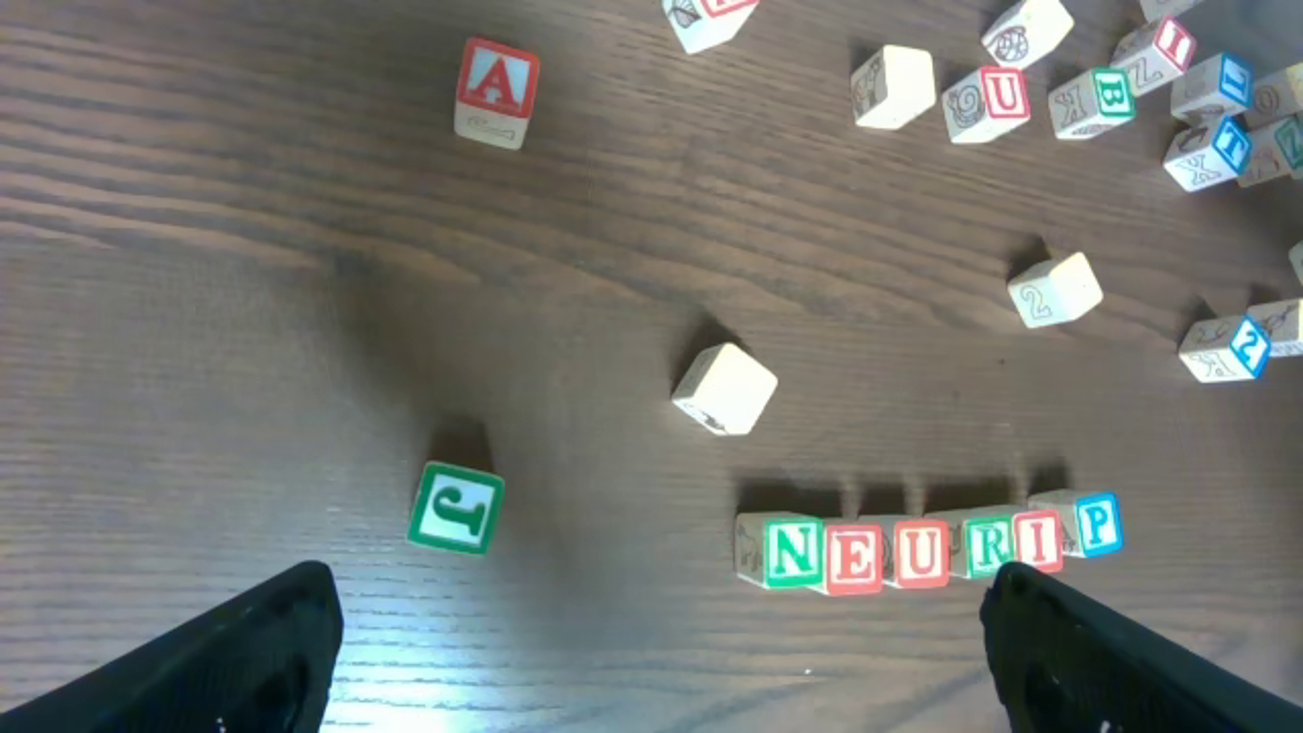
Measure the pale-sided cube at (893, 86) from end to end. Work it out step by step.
Physical size ≈ 4.1 cm
Endpoints: (893, 45), (893, 129)
Size in pixels = 129 - 45 = 84 px
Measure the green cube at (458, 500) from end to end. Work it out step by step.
Physical size ≈ 3.0 cm
Endpoints: (447, 549), (466, 470)
Size in pixels = √((466 - 447)² + (549 - 470)²) = 81 px
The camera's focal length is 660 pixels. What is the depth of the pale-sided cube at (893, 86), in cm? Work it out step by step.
Depth = focal length × physical size / size in pixels = 660 × 4.1 / 84 = 32.2 cm
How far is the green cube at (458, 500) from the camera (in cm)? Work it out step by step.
Depth = focal length × physical size / size in pixels = 660 × 3.0 / 81 = 24.4 cm
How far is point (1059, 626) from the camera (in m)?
0.079
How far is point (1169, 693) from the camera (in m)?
0.062
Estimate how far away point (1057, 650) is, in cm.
7.9
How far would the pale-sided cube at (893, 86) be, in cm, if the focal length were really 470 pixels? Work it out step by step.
Depth = focal length × physical size / size in pixels = 470 × 4.1 / 84 = 22.9 cm
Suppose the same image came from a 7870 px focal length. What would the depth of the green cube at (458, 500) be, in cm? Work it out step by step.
Depth = focal length × physical size / size in pixels = 7870 × 3.0 / 81 = 291.5 cm
